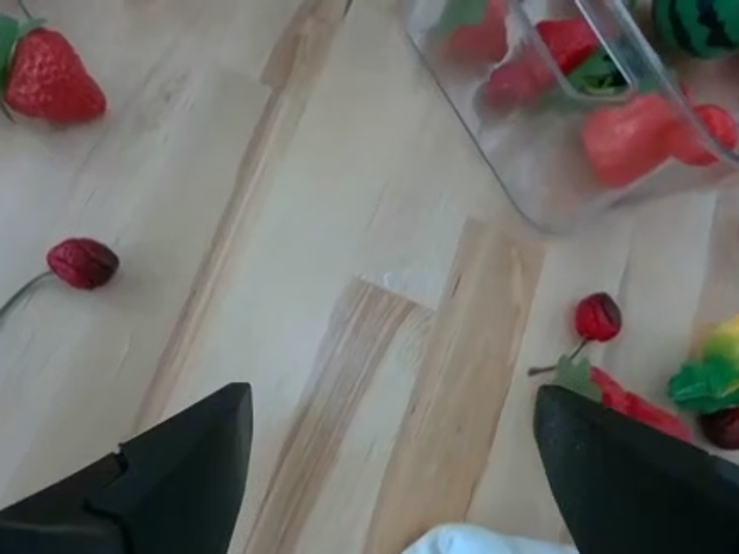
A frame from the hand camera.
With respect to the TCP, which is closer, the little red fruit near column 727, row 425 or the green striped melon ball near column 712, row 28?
The little red fruit.
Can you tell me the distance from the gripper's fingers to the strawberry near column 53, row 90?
6.9 inches.
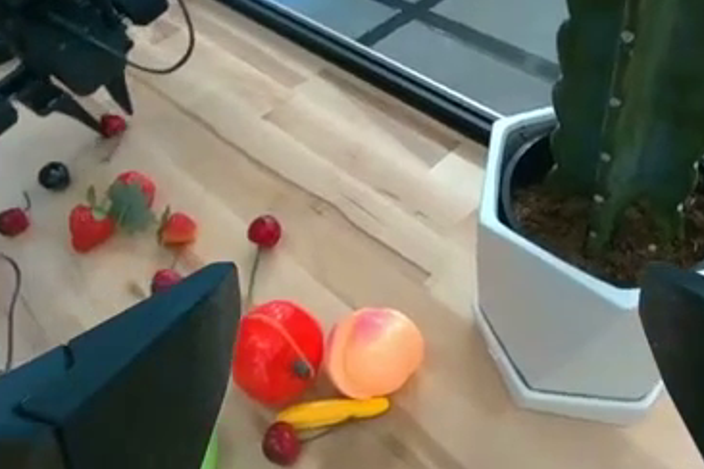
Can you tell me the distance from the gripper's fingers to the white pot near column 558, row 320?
8.1 inches.
